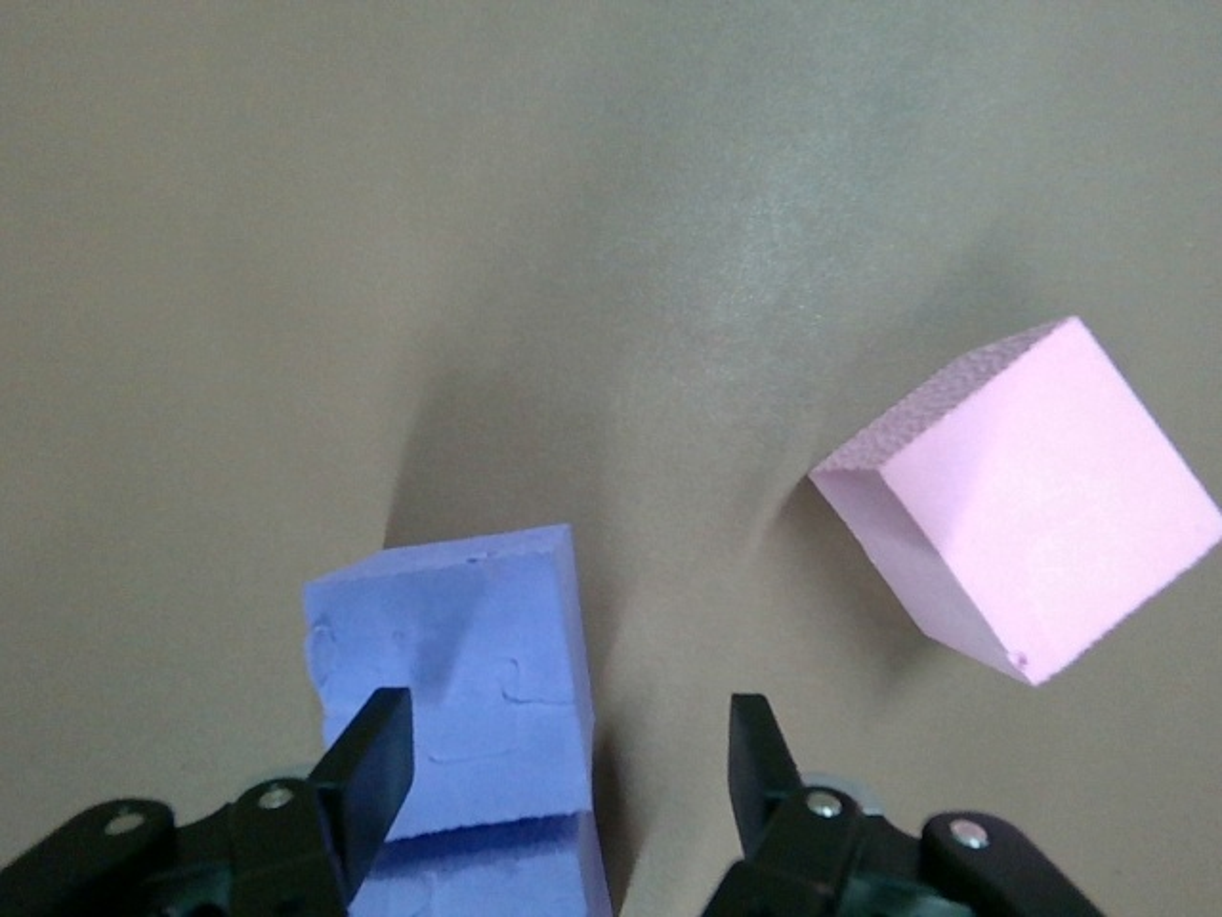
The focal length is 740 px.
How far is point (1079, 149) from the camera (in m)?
0.23
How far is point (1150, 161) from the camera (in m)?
0.23
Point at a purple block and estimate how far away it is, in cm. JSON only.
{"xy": [468, 621], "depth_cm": 16.9}
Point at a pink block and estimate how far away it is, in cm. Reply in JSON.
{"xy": [1024, 505], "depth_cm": 17.0}
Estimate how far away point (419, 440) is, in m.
0.23
